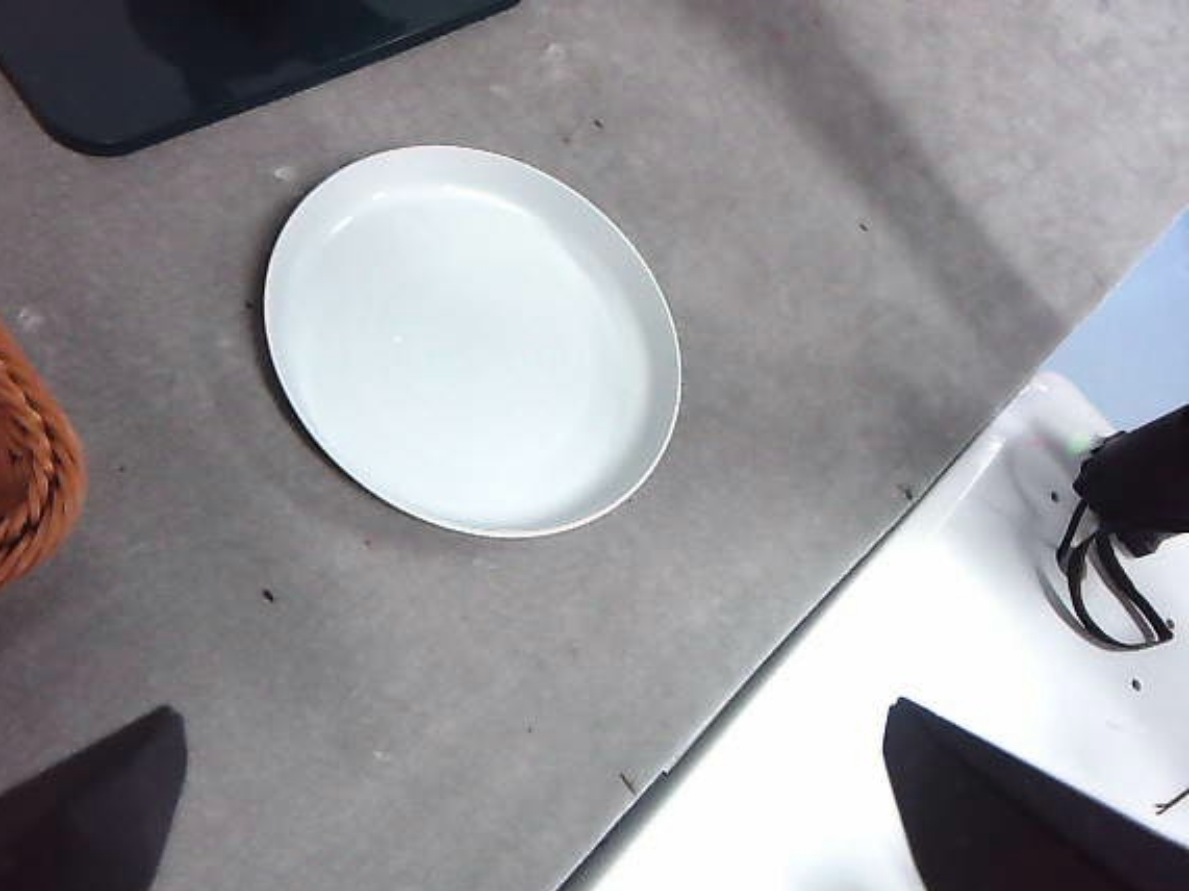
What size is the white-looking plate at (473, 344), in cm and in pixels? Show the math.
Real size ~ 19.0 cm
Edges: (289, 219), (655, 463)
Size in the image = sqrt((655 - 289)**2 + (463 - 219)**2) = 440 px
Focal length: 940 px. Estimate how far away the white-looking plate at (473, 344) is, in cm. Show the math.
Depth = focal length * real size / size in the image = 940 * 19.0 / 440 = 40.6 cm
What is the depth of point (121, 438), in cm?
35.6
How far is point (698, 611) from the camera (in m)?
0.42
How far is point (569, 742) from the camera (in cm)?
38.0
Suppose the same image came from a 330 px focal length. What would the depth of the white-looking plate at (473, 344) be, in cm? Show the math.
Depth = focal length * real size / size in the image = 330 * 19.0 / 440 = 14.2 cm
